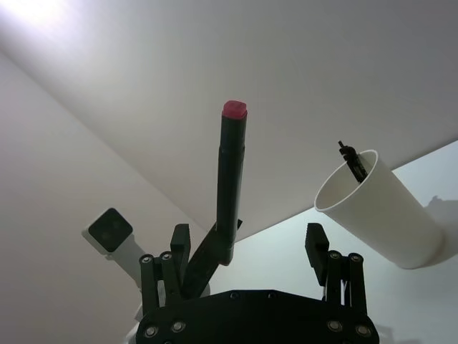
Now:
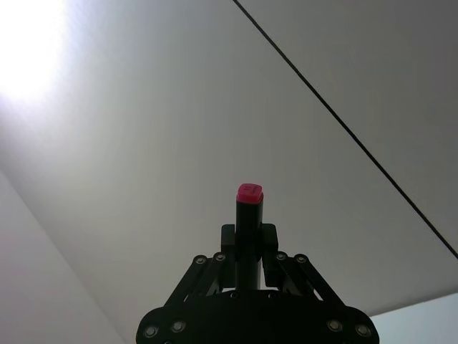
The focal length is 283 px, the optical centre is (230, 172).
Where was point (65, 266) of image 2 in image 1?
[133, 171]
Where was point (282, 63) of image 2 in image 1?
out of view
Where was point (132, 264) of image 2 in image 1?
[186, 157]
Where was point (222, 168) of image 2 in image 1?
[248, 31]
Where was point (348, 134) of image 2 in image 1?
out of view
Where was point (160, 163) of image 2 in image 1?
[185, 45]
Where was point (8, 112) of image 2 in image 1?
[35, 35]
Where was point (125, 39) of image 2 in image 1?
out of view
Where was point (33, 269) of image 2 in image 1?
[109, 176]
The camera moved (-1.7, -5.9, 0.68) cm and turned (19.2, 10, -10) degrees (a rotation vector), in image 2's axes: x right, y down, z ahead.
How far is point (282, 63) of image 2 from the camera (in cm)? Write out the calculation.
Match in image 1: out of view, so can't triangulate
Depth by eye ≈ 39.2 cm
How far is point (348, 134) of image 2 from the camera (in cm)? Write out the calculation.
Match in image 1: out of view, so can't triangulate
Depth by eye ≈ 38.0 cm
